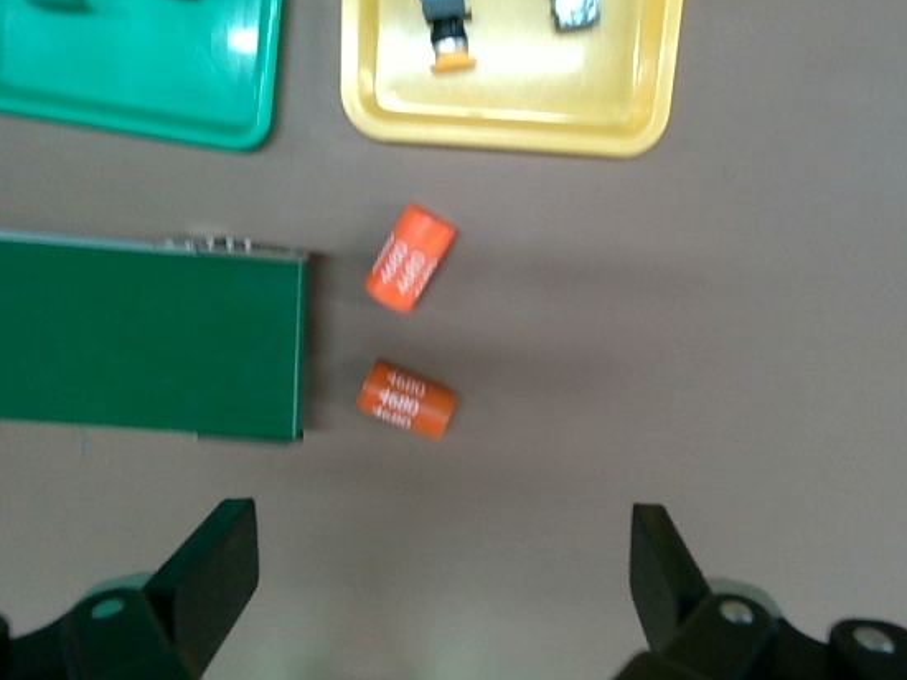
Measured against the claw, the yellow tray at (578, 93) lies right.
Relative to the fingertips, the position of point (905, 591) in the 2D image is lower.
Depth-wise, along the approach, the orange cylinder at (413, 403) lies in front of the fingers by 38.5 centimeters.
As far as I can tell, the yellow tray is 53.6 centimeters from the camera.
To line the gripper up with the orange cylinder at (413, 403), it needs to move 5.5 centimeters left.
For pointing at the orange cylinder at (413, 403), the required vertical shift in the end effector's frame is down.
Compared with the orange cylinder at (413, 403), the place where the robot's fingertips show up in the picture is lower.
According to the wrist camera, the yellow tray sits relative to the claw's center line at 17.8 centimeters up.
